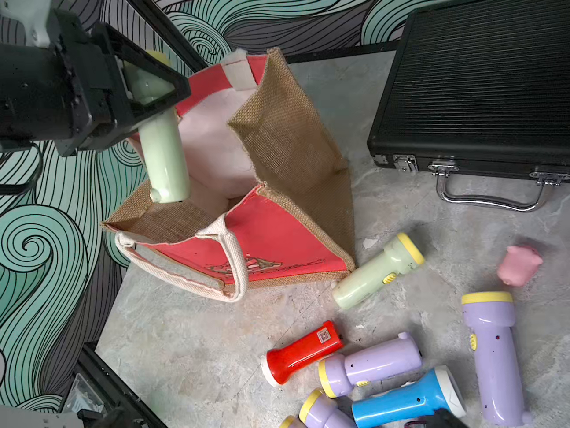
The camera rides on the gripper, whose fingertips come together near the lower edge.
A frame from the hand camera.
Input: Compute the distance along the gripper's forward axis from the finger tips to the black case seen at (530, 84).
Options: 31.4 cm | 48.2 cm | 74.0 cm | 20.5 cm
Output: 31.4 cm
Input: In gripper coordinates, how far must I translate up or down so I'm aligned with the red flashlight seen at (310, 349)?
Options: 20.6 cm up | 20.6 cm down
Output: 20.6 cm down
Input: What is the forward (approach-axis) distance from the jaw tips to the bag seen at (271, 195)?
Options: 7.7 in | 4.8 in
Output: 7.7 in
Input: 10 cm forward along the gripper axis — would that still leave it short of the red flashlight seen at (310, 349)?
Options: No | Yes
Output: Yes
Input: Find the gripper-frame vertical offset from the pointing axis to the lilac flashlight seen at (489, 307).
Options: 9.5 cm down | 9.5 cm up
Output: 9.5 cm down
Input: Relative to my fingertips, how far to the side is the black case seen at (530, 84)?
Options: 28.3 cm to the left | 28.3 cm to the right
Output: 28.3 cm to the right
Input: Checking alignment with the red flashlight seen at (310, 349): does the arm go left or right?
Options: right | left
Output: right
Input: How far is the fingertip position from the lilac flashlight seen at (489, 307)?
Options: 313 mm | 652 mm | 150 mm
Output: 313 mm
